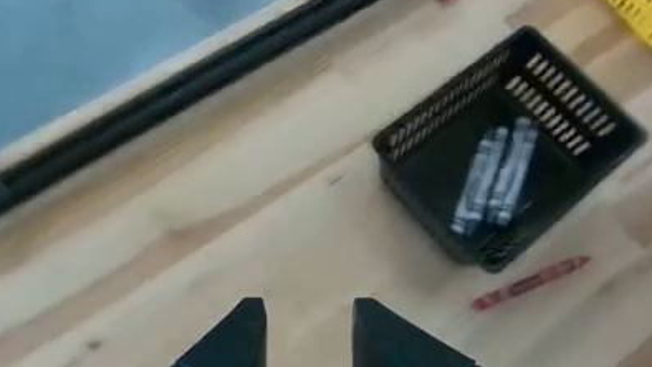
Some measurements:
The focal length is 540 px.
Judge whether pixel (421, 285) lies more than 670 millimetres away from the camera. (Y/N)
N.
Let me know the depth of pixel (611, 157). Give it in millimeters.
383 millimetres.
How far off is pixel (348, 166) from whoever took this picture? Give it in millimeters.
399 millimetres.
